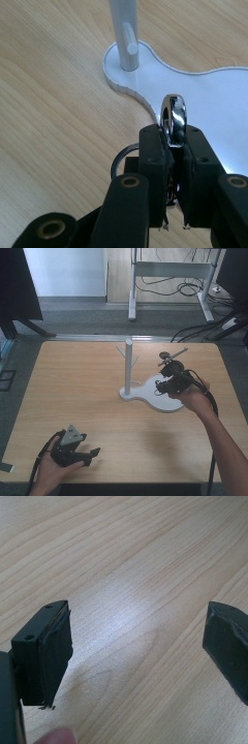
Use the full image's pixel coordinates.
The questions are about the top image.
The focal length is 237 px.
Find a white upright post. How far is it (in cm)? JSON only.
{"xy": [123, 32], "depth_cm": 18.9}
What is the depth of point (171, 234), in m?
0.223
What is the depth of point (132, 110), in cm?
25.3
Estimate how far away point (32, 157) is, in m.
0.240
